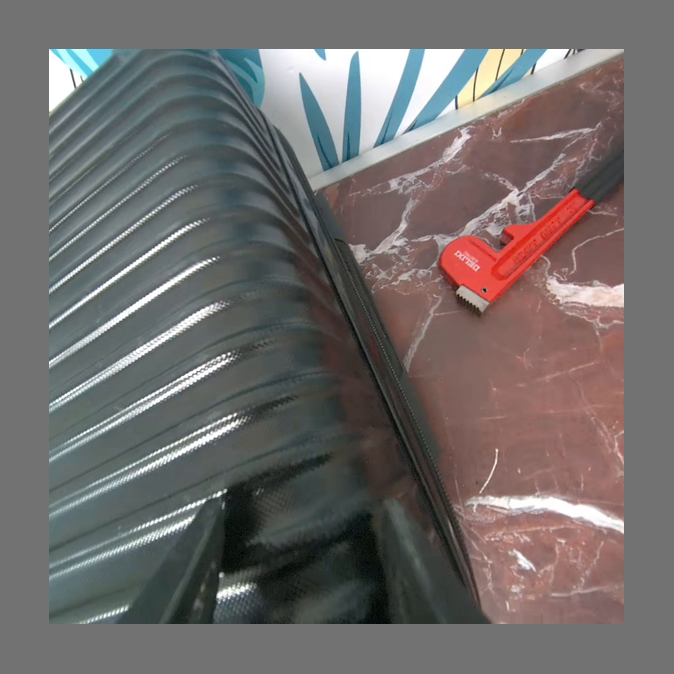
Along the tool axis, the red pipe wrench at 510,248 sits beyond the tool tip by 8.0 inches.
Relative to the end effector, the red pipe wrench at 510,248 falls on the right.
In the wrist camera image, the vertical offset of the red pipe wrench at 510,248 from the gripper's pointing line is 1.1 inches up.
